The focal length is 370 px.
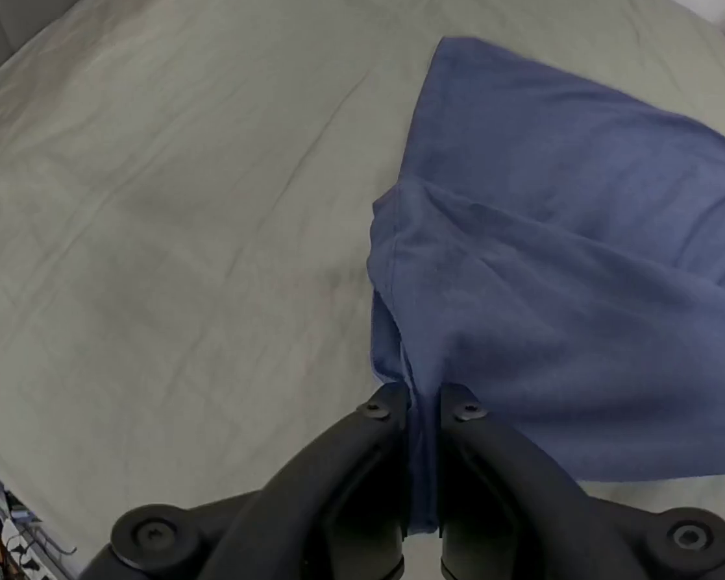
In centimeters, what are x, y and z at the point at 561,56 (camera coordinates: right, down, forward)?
(20.2, -23.9, 28.7)

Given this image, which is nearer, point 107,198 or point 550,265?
point 550,265

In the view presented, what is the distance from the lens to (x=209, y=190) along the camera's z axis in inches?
8.16

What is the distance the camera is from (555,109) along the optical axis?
0.235 metres

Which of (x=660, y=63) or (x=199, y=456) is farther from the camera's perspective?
(x=660, y=63)

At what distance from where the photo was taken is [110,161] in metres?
0.216

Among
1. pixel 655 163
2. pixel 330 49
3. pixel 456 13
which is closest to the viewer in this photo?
pixel 655 163

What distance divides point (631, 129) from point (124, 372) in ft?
1.286

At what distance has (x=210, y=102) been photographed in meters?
0.240

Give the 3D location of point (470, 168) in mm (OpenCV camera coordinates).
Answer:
(67, -75, 211)

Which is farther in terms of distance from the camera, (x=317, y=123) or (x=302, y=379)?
(x=317, y=123)

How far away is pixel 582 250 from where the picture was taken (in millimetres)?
178

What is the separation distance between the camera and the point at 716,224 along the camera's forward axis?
0.188 m

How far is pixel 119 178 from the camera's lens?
21.1cm

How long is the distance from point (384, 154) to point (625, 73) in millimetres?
325

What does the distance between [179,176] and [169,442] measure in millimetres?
155

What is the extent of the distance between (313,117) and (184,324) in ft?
0.518

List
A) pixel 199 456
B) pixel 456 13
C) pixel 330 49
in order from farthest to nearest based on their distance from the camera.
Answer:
pixel 456 13 → pixel 330 49 → pixel 199 456

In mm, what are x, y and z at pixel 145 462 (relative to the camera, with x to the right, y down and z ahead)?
(-104, 84, 147)

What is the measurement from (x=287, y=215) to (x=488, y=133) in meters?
0.146

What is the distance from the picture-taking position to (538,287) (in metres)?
0.173

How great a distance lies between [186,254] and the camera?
190 millimetres

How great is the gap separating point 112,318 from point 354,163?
0.169 metres
